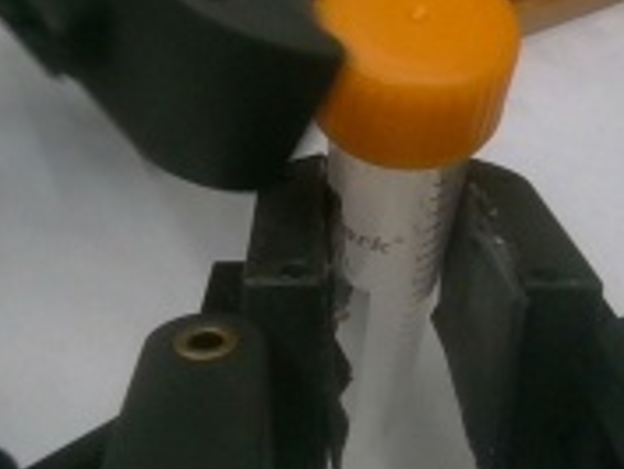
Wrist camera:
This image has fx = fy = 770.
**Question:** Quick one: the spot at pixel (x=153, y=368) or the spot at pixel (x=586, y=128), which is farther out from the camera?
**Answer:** spot at pixel (x=586, y=128)

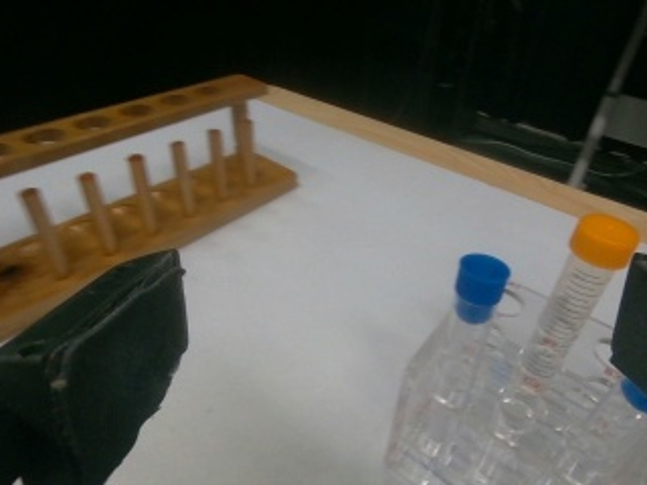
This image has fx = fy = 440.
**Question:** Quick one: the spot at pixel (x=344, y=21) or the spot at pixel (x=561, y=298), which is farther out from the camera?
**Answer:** spot at pixel (x=344, y=21)

